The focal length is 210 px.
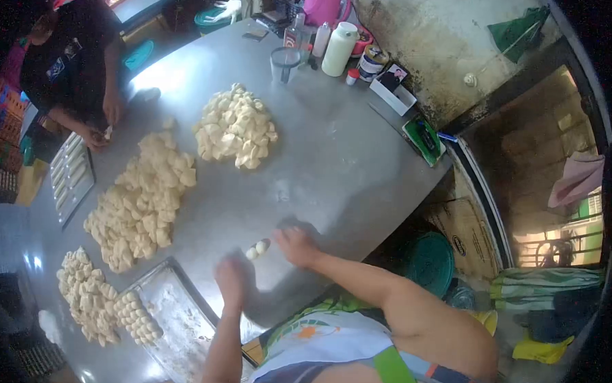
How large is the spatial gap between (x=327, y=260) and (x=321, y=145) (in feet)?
1.19

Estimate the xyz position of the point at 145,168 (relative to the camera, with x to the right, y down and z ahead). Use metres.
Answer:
(-0.504, -0.076, 0.517)

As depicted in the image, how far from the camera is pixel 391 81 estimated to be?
738 mm

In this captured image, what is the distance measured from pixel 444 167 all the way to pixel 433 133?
0.525ft

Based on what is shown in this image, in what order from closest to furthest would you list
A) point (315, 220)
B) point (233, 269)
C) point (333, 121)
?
point (233, 269)
point (315, 220)
point (333, 121)

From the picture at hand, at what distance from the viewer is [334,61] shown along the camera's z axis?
69.3cm

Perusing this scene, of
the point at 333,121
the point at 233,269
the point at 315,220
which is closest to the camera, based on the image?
the point at 233,269

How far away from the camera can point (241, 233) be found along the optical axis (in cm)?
60.4

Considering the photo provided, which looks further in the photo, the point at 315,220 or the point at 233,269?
the point at 315,220

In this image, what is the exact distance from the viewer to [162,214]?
0.52 m

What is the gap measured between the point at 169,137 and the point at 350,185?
2.049ft

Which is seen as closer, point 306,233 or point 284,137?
point 306,233

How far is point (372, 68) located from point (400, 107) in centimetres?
19.8

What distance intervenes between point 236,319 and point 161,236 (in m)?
0.33

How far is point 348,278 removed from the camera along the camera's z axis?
0.47 m

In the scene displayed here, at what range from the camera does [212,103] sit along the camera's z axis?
61.2 cm

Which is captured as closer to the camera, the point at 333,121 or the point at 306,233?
the point at 306,233

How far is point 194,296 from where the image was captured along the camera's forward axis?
1.603 feet

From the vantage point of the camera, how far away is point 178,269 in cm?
50.0

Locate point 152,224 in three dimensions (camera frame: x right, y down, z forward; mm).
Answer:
(-451, 96, 493)

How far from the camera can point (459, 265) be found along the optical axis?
951mm

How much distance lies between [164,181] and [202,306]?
1.285 ft

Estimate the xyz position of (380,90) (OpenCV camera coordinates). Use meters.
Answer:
(0.308, -0.415, 0.754)
